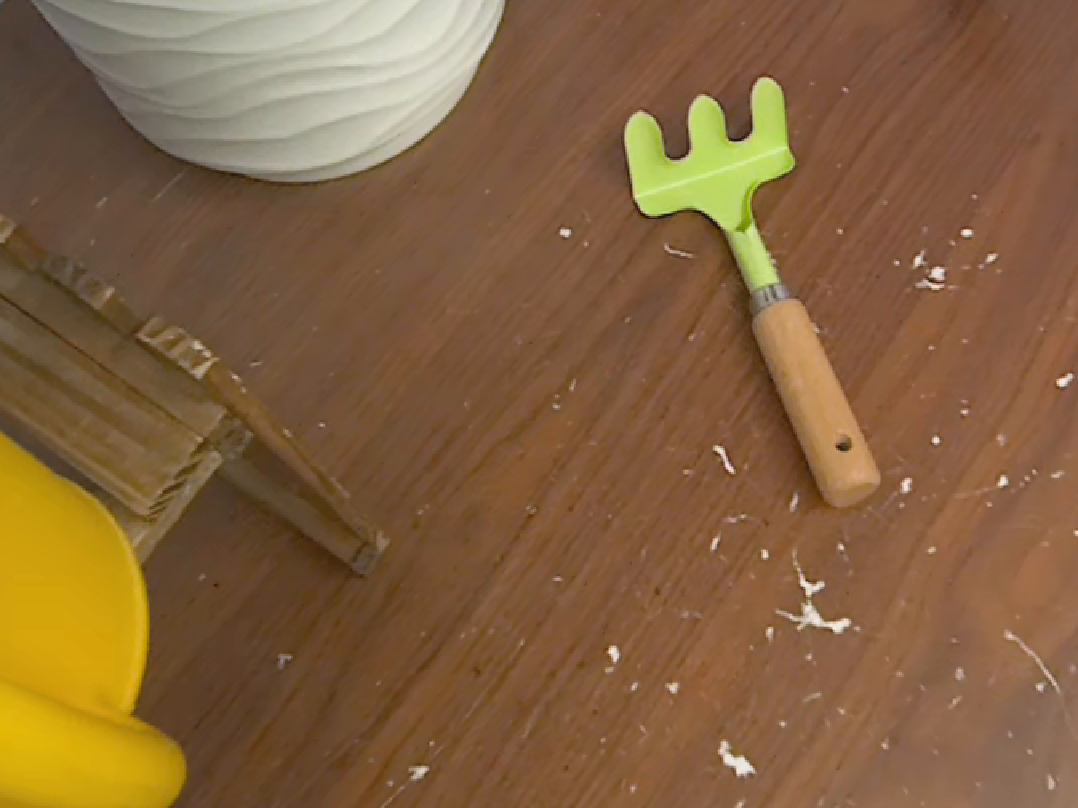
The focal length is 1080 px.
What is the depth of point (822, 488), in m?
0.43
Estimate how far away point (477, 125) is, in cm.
54.8
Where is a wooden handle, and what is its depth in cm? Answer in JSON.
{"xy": [803, 372], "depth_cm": 44.7}
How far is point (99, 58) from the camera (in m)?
0.43
